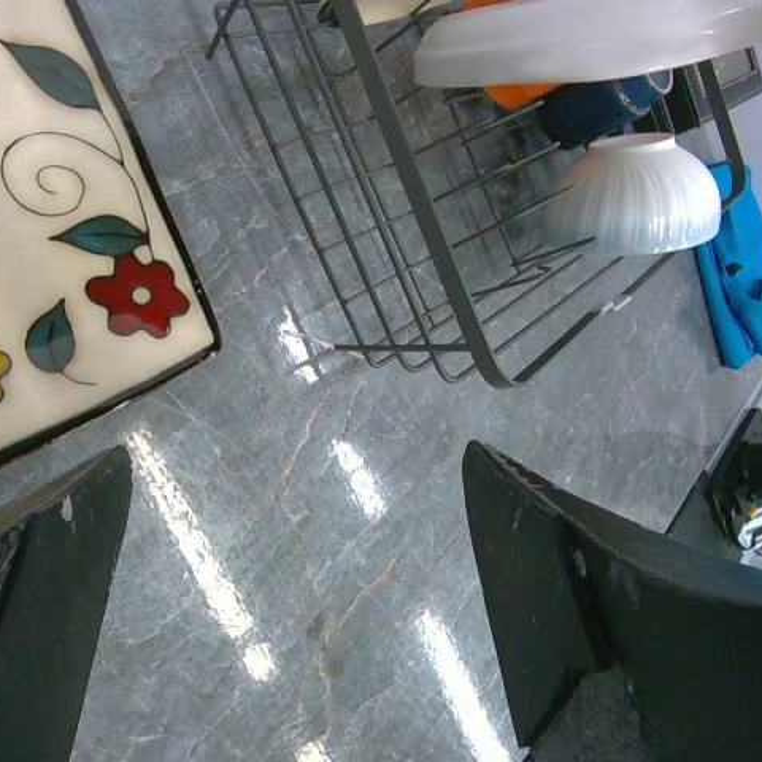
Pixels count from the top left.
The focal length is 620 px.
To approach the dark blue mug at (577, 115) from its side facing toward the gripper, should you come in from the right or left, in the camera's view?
Left
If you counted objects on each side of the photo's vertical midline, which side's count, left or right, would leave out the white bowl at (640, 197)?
Left
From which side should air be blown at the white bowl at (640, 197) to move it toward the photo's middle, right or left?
Right
